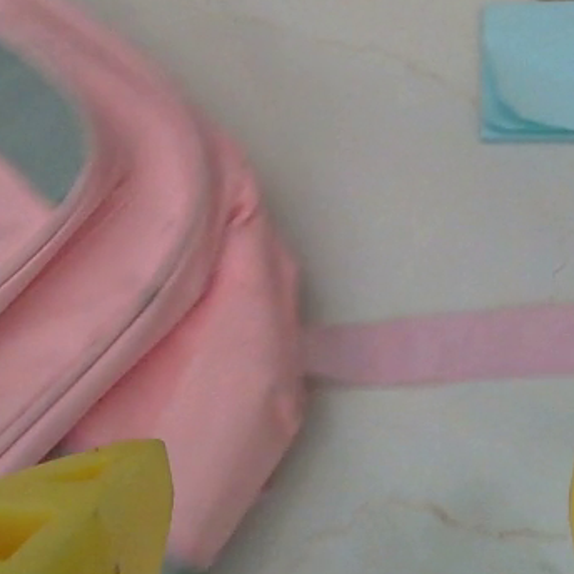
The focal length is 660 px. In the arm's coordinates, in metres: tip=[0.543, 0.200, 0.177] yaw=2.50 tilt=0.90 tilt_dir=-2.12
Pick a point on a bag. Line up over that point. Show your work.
Bag: at (32, 239)
Going straight down, the gripper lands at: (418, 510)
Offset right in the picture: about -0.118 m
Offset up in the picture: about 0.076 m
Picture right, in the arm's axes = (cos(yaw), sin(yaw)) = (cos(2.50), sin(2.50)) = (-0.801, 0.598)
Picture up, in the arm's axes = (-sin(yaw), cos(yaw)) = (-0.598, -0.801)
Move = offset right * picture right + offset up * picture up = -0.118 * (-0.801, 0.598) + 0.076 * (-0.598, -0.801) = (0.049, -0.131) m
Goal = tip + move = (0.543, 0.200) + (0.049, -0.131) = (0.592, 0.069) m
Length of the move = sqrt(0.049^2 + (-0.131)^2) = 0.140 m
Lined up before moving (within 0.02 m)? 0.140 >= 0.02, so no
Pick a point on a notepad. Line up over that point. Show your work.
Notepad: at (541, 72)
Going straight down, the gripper lands at: (418, 510)
Offset right in the picture: about 0.060 m
Offset up in the picture: about 0.183 m
Picture right, in the arm's axes = (cos(yaw), sin(yaw)) = (cos(2.50), sin(2.50)) = (-0.801, 0.598)
Picture up, in the arm's axes = (-sin(yaw), cos(yaw)) = (-0.598, -0.801)
Move = offset right * picture right + offset up * picture up = 0.060 * (-0.801, 0.598) + 0.183 * (-0.598, -0.801) = (-0.157, -0.111) m
Goal = tip + move = (0.543, 0.200) + (-0.157, -0.111) = (0.386, 0.089) m
Length of the move = sqrt((-0.157)^2 + (-0.111)^2) = 0.192 m
Lined up before moving (within 0.02 m)? 0.192 >= 0.02, so no
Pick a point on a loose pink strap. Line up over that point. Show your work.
Loose pink strap: at (566, 339)
Going straight down, the gripper lands at: (418, 510)
Offset right in the picture: about 0.058 m
Offset up in the picture: about 0.062 m
Picture right, in the arm's axes = (cos(yaw), sin(yaw)) = (cos(2.50), sin(2.50)) = (-0.801, 0.598)
Picture up, in the arm's axes = (-sin(yaw), cos(yaw)) = (-0.598, -0.801)
Move = offset right * picture right + offset up * picture up = 0.058 * (-0.801, 0.598) + 0.062 * (-0.598, -0.801) = (-0.084, -0.015) m
Goal = tip + move = (0.543, 0.200) + (-0.084, -0.015) = (0.459, 0.185) m
Length of the move = sqrt((-0.084)^2 + (-0.015)^2) = 0.085 m
Lined up before moving (within 0.02 m)? 0.085 >= 0.02, so no
